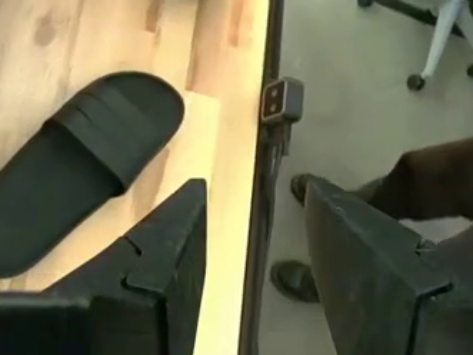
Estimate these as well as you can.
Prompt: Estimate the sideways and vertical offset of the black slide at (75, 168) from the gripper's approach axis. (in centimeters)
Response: In the tool frame, pointing the fingers straight at the black slide at (75, 168) calls for a shift of 14.3 cm left and 12.3 cm down.

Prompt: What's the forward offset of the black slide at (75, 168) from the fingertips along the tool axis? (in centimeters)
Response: Along the tool axis, the black slide at (75, 168) sits beyond the tool tip by 27.7 cm.

